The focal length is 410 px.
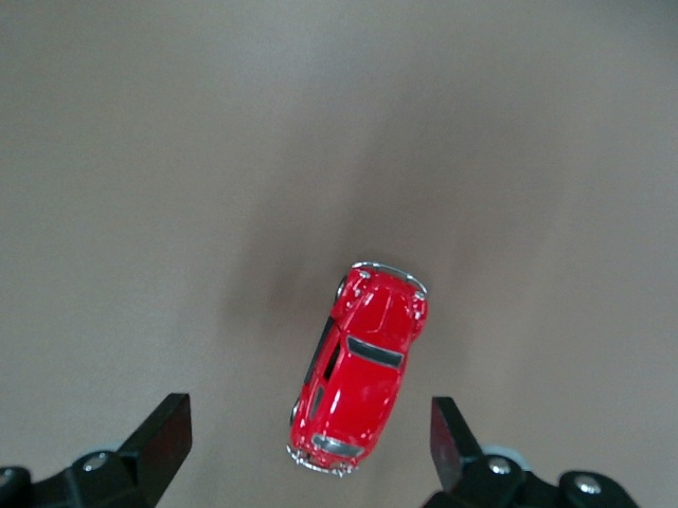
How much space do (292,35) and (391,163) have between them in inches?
3.29

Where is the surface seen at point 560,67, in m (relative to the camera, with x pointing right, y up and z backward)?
(0.124, 0.107, -0.230)

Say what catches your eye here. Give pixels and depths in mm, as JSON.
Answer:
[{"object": "toy", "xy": [360, 369], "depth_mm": 186}]

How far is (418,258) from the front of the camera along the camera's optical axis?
224 millimetres

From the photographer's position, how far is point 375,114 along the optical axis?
21.8 cm

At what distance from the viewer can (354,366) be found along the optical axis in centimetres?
18.6

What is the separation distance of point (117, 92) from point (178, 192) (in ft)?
0.186

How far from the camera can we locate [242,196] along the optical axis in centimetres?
21.1

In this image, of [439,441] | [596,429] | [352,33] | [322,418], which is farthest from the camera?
[596,429]

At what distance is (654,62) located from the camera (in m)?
0.238

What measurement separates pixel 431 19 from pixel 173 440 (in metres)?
0.232

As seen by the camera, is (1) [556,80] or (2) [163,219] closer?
(2) [163,219]

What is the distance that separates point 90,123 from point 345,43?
0.135m

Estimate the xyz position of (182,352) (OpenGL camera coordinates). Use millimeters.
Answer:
(-82, -50, -210)

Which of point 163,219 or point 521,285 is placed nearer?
point 163,219

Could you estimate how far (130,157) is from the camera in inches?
8.01

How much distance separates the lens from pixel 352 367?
0.186 meters

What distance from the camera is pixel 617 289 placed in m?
0.240
